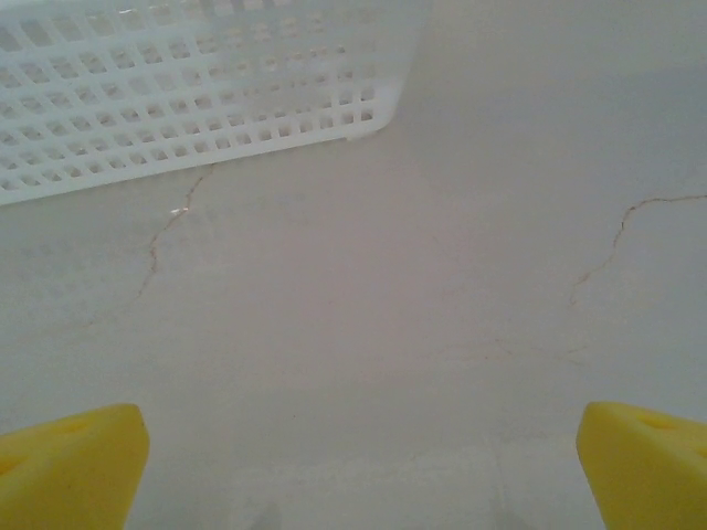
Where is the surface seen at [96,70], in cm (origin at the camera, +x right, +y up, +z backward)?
(-9.5, 7.2, -15.9)

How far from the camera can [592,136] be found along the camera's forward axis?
226 mm

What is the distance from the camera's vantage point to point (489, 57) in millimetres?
278

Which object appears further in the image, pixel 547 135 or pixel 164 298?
pixel 547 135

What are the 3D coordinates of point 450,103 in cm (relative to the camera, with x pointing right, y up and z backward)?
(5.6, 9.4, -25.2)

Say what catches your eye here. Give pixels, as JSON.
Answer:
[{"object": "white plastic mesh basket", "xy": [166, 87]}]

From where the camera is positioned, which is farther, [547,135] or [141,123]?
[547,135]

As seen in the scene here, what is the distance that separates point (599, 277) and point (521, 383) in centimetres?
5.9

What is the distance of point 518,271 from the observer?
0.179 meters

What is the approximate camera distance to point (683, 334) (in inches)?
6.18

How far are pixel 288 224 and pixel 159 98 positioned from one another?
0.246 ft

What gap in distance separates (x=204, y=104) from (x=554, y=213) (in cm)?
16.2

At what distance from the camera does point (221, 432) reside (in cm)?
14.9

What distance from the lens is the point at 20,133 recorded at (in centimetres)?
17.6

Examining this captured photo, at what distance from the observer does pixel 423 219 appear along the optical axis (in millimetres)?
200

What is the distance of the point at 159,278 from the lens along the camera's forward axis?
0.627ft

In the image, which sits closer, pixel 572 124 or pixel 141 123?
pixel 141 123

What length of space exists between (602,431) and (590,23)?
310 millimetres
